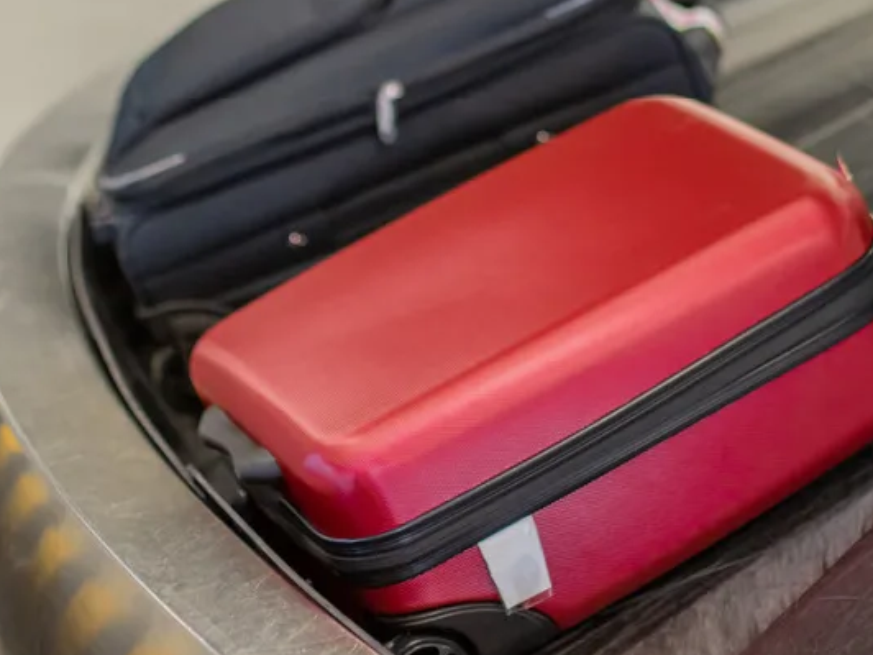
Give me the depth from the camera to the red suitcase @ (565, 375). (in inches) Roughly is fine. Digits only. 64
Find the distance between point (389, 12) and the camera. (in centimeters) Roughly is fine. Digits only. 212
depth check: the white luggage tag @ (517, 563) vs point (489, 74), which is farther point (489, 74)
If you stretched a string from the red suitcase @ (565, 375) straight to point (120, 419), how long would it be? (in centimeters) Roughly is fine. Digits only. 38
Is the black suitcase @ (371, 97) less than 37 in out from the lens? no
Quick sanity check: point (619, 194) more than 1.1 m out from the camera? yes
